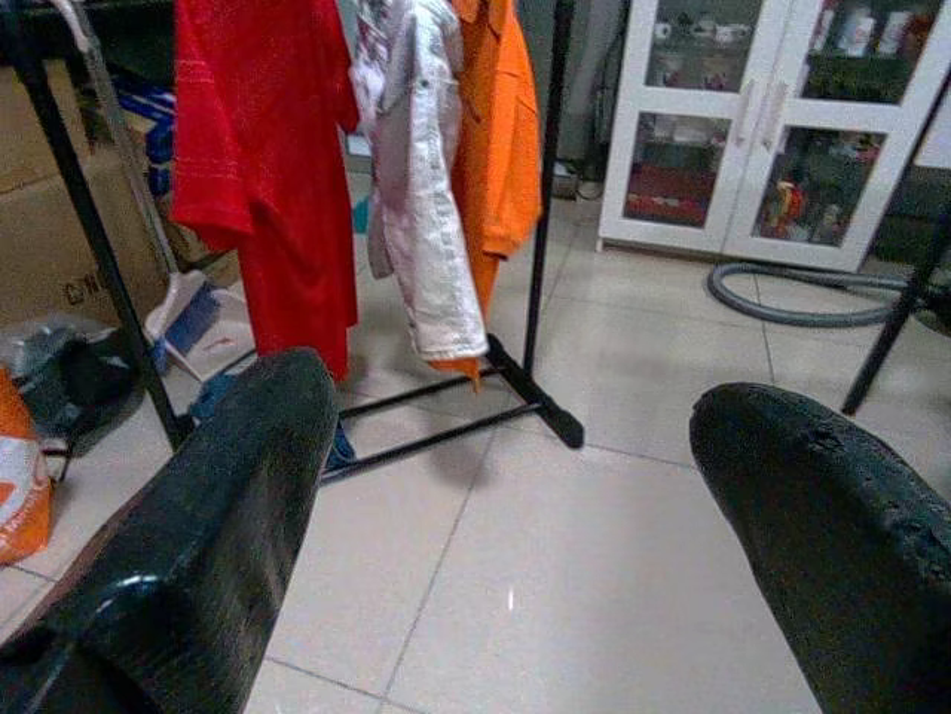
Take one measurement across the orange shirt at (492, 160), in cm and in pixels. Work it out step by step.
True size ≈ 10.7 cm
Endpoints: (456, 160), (540, 160)
Apparent size = 540 - 456 = 84 px
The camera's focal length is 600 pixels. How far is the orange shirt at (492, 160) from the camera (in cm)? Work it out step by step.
Distance from the camera = focal length × true size / apparent size = 600 × 10.7 / 84 = 76.4 cm
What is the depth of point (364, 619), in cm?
86.9
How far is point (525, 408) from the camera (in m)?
1.190
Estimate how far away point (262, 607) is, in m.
0.076
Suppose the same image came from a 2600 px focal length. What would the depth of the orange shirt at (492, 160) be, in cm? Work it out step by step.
Distance from the camera = focal length × true size / apparent size = 2600 × 10.7 / 84 = 331.2 cm
